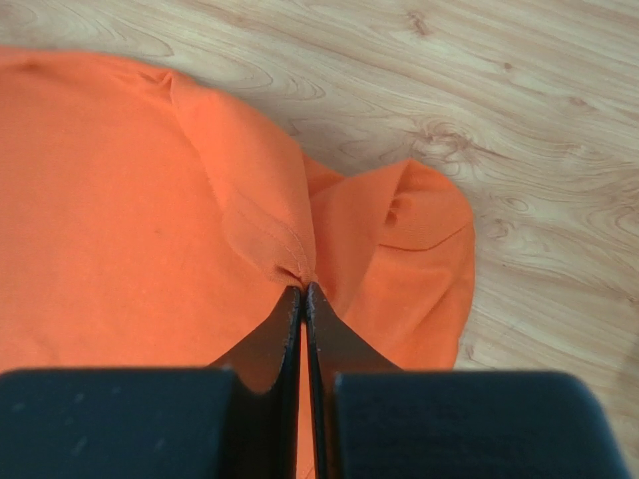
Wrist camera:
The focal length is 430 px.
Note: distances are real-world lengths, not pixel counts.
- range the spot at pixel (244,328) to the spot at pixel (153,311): 59 mm
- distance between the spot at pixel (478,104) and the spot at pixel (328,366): 219 mm
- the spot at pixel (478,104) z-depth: 250 mm
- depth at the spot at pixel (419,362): 252 mm
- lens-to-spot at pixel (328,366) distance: 78 mm
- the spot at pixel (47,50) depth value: 250 mm
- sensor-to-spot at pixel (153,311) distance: 265 mm
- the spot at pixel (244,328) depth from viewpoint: 264 mm
